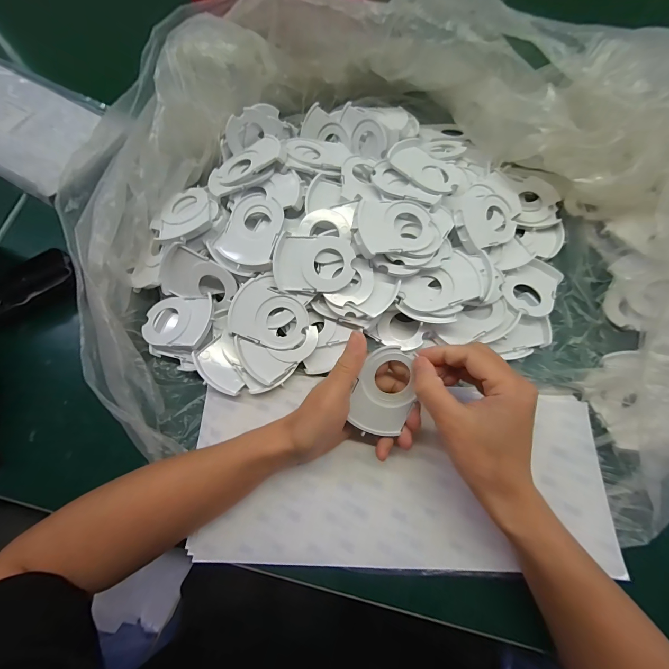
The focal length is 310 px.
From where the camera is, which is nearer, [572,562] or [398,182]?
[572,562]

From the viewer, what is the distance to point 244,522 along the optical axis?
27.2 cm

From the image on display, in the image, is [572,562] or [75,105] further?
[75,105]

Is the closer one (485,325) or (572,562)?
(572,562)

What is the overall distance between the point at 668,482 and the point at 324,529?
0.28 m

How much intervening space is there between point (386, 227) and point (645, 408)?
0.878ft

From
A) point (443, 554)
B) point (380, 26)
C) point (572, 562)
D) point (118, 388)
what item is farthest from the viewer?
point (380, 26)

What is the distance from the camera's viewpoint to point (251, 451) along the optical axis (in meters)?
0.24

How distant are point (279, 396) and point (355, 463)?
9.6 centimetres

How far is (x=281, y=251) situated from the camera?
0.31 m

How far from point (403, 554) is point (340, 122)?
453 mm

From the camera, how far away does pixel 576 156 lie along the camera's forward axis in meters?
0.30

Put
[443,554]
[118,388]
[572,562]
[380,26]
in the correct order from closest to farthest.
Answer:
[572,562] → [443,554] → [118,388] → [380,26]

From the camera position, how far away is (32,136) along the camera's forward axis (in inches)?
16.48

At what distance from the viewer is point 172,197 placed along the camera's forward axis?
34.0 cm

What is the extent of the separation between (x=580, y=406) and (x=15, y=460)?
543 millimetres

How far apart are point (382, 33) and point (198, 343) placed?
0.38m

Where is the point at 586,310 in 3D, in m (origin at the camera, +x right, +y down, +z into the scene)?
(0.261, -0.025, 0.322)

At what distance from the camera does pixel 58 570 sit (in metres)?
0.22

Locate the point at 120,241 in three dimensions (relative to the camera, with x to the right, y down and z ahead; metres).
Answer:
(-0.215, -0.094, 0.313)

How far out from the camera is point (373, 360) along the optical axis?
251 mm

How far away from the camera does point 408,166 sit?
0.33m

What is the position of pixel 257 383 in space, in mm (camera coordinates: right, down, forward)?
(-75, 48, 302)
